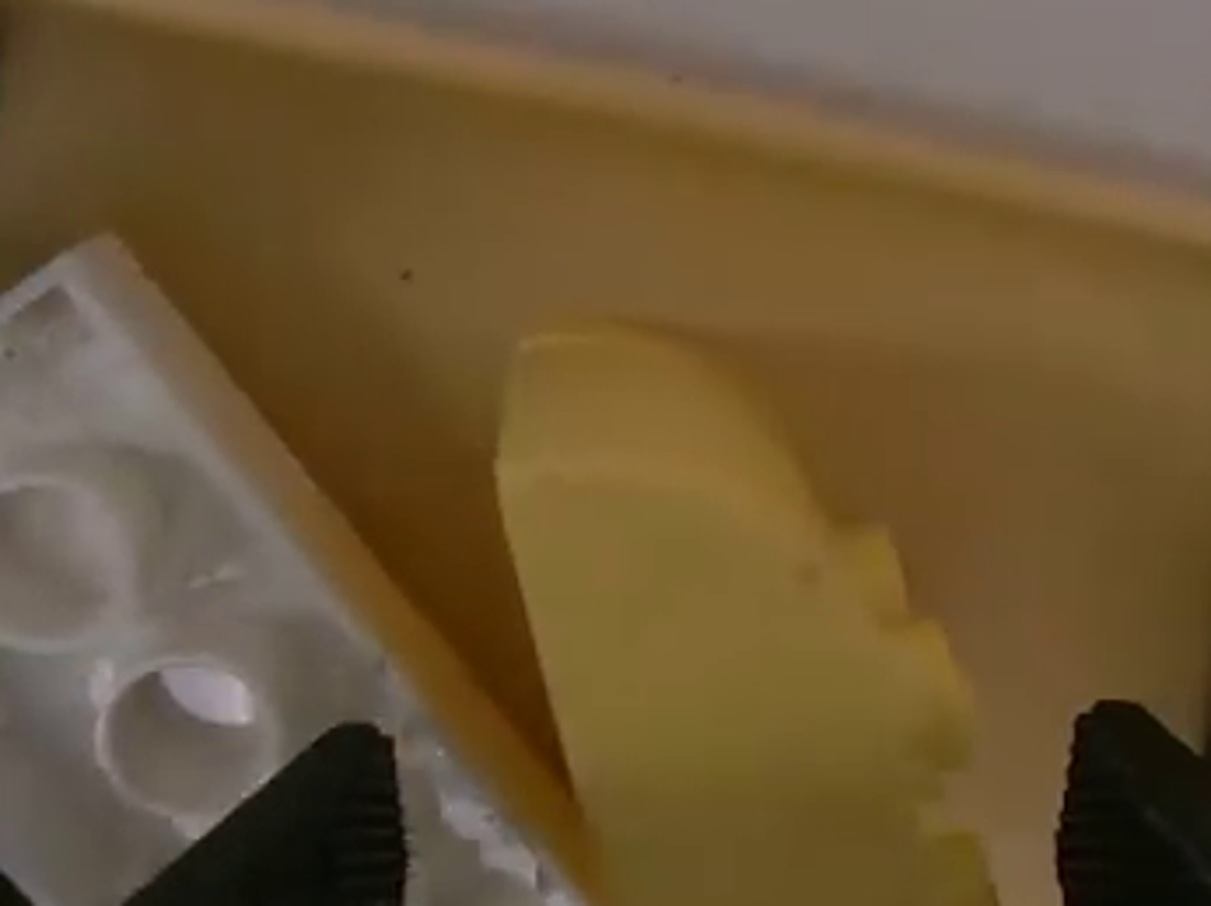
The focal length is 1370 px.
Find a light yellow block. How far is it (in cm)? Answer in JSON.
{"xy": [761, 718], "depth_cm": 8.7}
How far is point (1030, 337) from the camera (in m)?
0.111
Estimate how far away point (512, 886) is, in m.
0.100
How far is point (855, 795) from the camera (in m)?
0.089
